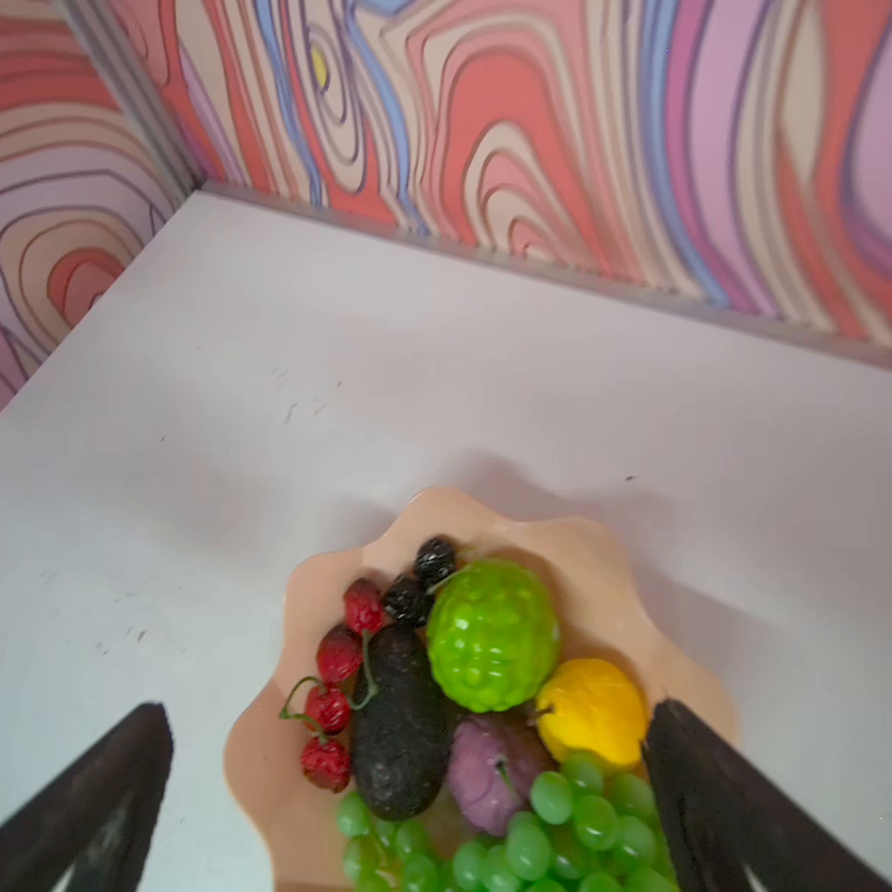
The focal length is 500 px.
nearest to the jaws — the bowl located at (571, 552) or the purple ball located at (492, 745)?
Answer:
Should be the purple ball.
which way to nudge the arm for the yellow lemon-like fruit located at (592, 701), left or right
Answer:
Right, judging by the image.
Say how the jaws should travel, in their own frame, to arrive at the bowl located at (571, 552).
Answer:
You'd move 9.7 centimeters right, 9.6 centimeters down and 16.9 centimeters forward.
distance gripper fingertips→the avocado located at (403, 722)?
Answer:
Distance is 18.9 centimeters.
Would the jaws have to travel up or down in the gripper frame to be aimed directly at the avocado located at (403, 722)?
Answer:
Go down.
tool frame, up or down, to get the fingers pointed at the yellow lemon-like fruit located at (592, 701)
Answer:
Go down.
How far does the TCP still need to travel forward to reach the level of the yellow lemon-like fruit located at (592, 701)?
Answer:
I'd say 10.1 centimeters.
